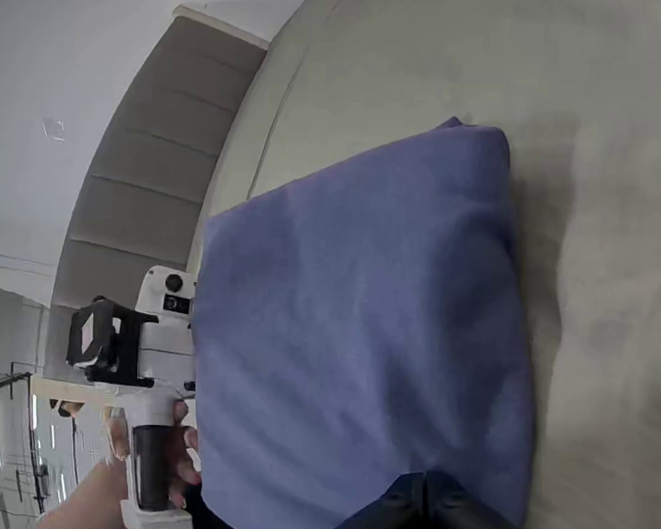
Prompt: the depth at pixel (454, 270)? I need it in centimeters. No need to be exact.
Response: 10 cm.

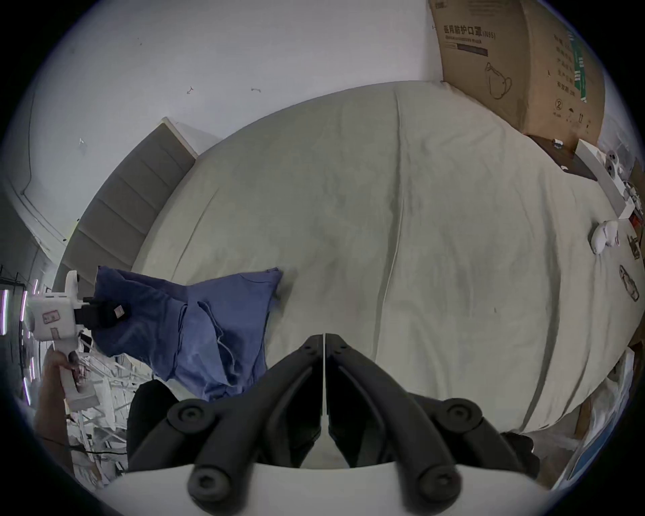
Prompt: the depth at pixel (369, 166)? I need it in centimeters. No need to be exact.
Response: 32 cm.

